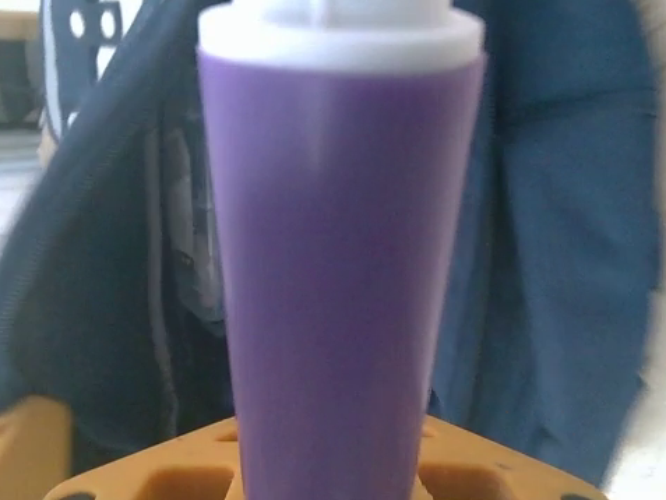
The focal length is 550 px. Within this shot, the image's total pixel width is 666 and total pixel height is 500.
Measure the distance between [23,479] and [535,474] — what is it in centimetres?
15.6

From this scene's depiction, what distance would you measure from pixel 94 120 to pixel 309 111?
5.72 inches

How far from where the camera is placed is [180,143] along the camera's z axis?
0.756ft

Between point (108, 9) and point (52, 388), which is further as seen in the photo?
point (108, 9)

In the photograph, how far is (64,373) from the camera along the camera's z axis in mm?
187

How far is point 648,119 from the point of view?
0.165m

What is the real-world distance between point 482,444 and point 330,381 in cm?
3.9

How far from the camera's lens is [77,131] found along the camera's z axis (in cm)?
16.1

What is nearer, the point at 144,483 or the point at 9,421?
the point at 144,483

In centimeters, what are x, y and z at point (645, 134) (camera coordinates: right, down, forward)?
(9.4, -3.5, 16.5)

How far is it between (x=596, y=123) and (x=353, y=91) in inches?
6.00

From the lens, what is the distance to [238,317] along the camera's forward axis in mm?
49

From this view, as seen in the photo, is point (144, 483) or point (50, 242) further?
point (50, 242)

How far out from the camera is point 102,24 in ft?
0.910

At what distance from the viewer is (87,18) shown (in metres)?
0.281

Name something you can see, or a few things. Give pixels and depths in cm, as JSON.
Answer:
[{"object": "white-capped purple tube", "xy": [334, 263], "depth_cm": 4.3}]

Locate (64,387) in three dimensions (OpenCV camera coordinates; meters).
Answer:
(-0.092, 0.047, 0.187)

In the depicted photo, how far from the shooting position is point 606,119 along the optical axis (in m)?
0.165
